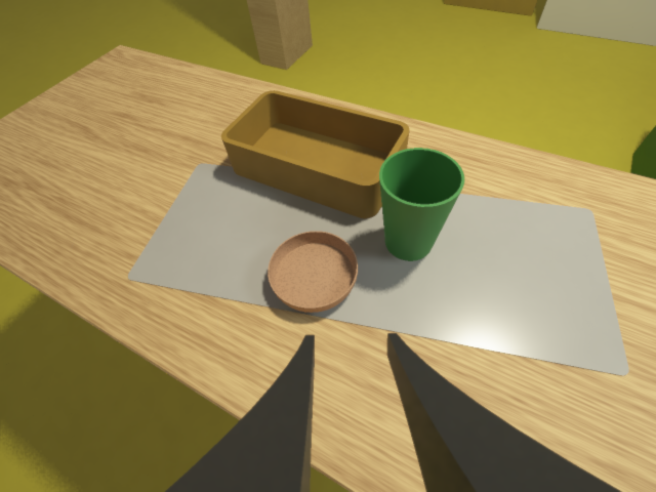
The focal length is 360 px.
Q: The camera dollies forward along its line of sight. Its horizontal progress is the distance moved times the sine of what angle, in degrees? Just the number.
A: 35
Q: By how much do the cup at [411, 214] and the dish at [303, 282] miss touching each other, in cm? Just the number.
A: 4.2
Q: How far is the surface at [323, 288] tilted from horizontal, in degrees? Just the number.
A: 0
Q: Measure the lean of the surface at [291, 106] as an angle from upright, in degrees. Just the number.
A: 0
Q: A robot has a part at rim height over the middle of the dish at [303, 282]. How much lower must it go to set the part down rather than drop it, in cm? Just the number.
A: 1.8
